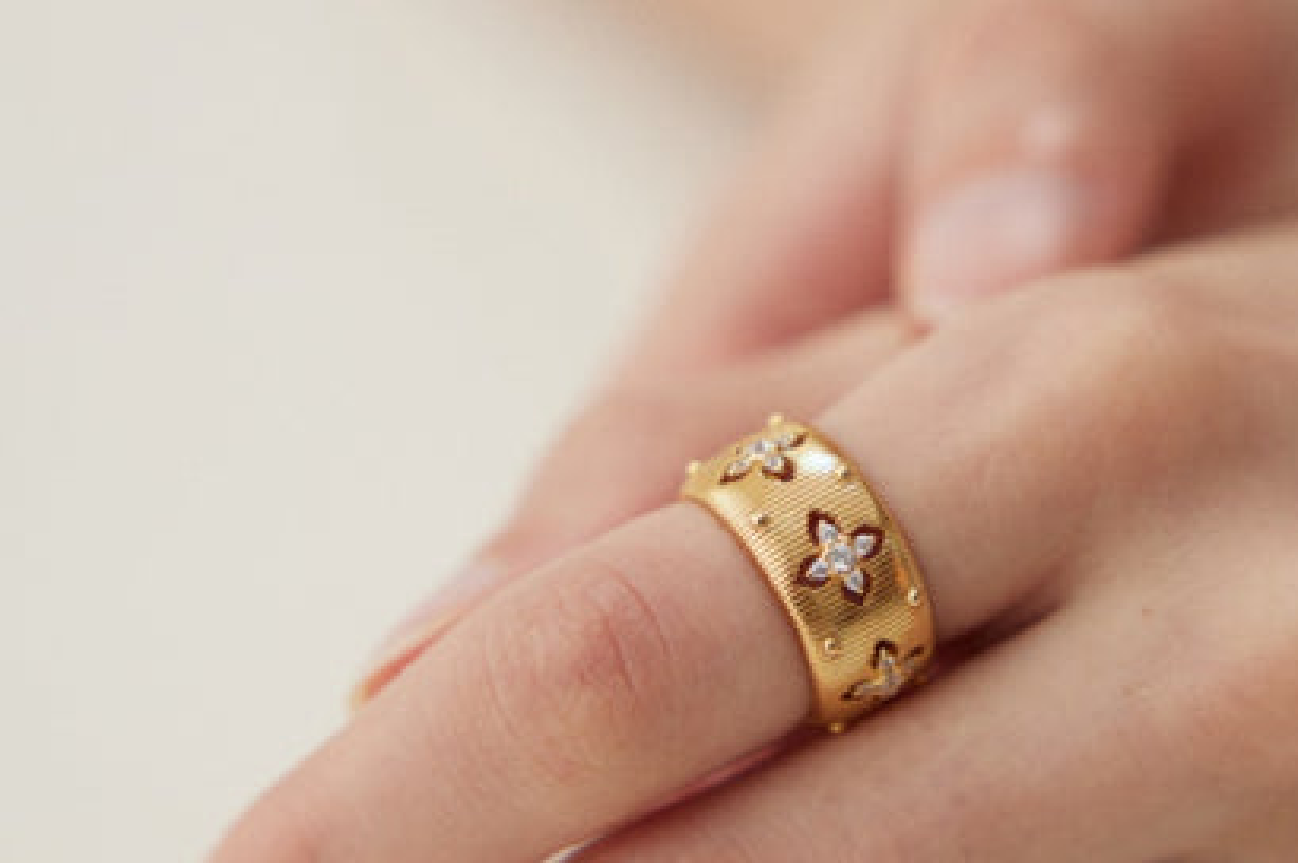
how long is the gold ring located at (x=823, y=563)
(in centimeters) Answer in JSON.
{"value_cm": 1.9}
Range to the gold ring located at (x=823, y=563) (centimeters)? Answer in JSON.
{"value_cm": 23.8}
